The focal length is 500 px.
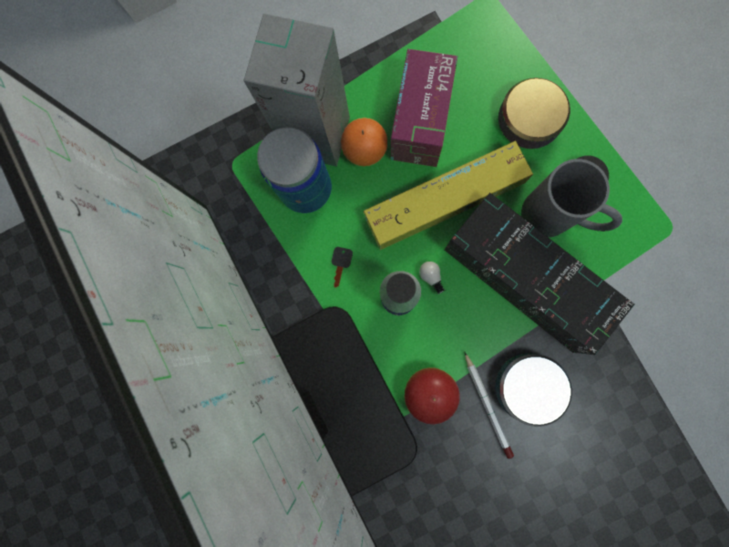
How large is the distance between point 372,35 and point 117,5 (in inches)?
33.33

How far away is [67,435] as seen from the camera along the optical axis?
0.653 meters

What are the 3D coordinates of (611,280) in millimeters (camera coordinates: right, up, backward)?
(720, -20, -1462)

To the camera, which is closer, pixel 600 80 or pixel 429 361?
pixel 429 361

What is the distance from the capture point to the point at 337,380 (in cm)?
63.1

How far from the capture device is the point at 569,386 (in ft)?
1.956

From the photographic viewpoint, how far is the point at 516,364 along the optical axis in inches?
23.68

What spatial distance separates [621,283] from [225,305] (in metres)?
1.342

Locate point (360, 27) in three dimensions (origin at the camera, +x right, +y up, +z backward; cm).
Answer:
(-1.3, 78.0, -159.6)

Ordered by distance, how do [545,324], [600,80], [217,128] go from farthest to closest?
1. [600,80]
2. [217,128]
3. [545,324]

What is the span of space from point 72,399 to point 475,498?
0.532 meters

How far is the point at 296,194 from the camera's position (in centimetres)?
57.7

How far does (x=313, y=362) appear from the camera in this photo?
0.636 m

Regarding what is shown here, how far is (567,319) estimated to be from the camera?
56.6 centimetres

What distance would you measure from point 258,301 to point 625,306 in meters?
0.444

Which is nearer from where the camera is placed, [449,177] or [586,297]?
[586,297]

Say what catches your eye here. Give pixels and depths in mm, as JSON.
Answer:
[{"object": "box", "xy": [447, 195], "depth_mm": 625}, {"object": "mug", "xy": [573, 196], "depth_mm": 628}, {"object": "bulb", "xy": [432, 275], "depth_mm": 627}]

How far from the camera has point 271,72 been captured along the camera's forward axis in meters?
0.480
